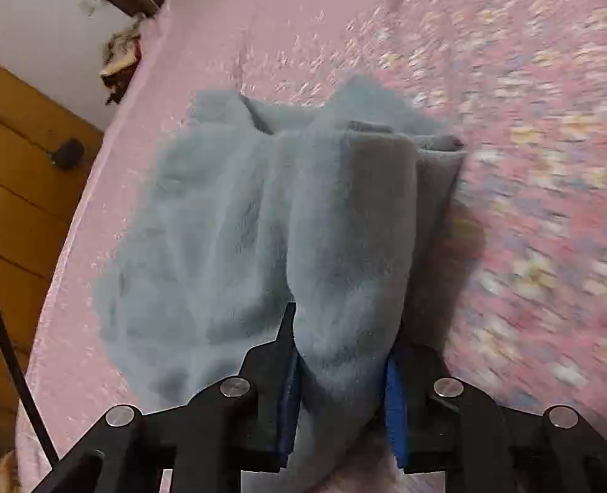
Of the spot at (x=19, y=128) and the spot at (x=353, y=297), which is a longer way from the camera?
I think the spot at (x=19, y=128).
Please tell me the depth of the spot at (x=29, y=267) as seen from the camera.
The camera is 1.87 m from the spot at (x=29, y=267).
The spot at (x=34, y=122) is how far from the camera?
About 2.14 m.
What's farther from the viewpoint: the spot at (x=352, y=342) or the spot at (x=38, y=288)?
I'd go with the spot at (x=38, y=288).
